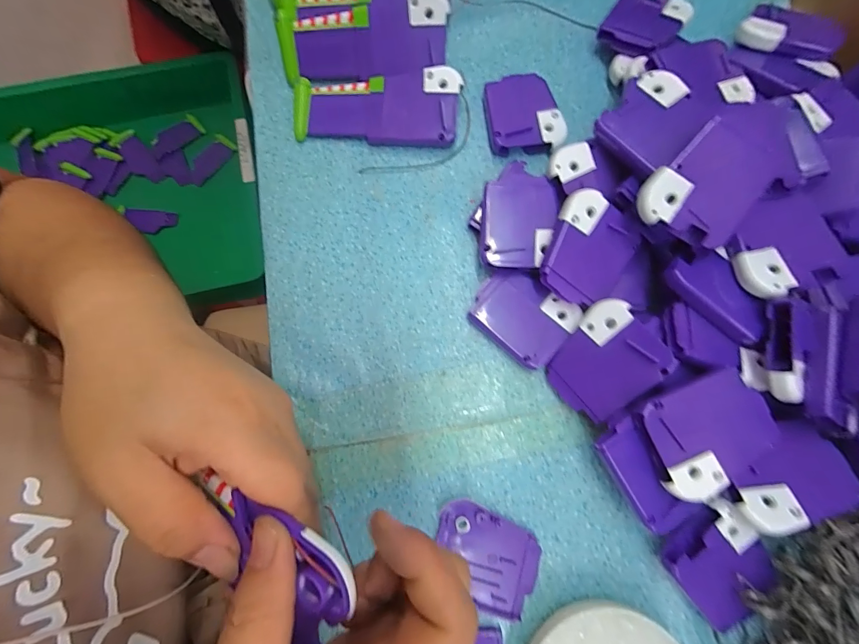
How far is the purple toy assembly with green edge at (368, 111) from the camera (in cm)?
27.1
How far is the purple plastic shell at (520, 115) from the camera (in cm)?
27.3
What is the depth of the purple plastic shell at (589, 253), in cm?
22.5
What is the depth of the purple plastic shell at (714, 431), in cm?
19.9
